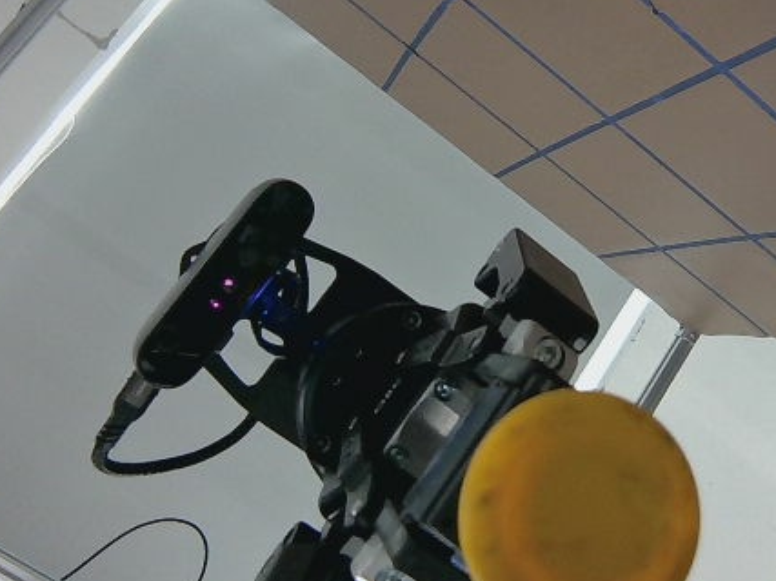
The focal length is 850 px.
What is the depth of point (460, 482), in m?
0.234
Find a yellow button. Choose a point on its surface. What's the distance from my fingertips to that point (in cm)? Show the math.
Where the fingertips would meet: pixel (565, 563), depth ≈ 16.0 cm
Yellow button: pixel (578, 500), depth ≈ 14.3 cm
Forward = object depth − fingertip depth = 14.3 − 16.0 = -1.7 cm
Right of the fingertips ≈ 0.1 cm
Down from the fingertips ≈ -1.7 cm
Distance = √(forward² + right² + down²) = √((-1.7)² + 0.1² + (-1.7)²) = 2.4 cm
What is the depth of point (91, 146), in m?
2.217
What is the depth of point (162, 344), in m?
0.290
